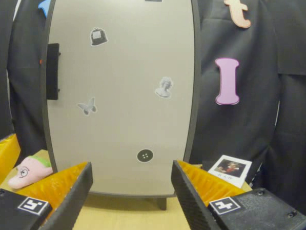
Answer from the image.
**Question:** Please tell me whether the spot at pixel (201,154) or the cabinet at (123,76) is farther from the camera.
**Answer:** The more distant is the spot at pixel (201,154).

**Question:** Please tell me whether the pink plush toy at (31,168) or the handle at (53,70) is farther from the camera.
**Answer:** The more distant is the pink plush toy.

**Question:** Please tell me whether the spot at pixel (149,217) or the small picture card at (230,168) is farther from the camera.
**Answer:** The more distant is the small picture card at (230,168).

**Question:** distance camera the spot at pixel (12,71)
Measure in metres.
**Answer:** That's 0.893 m.

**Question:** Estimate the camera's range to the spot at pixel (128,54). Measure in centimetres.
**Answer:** Close to 31.7 cm.

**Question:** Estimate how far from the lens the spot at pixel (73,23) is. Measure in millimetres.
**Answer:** I'd estimate 283 mm.

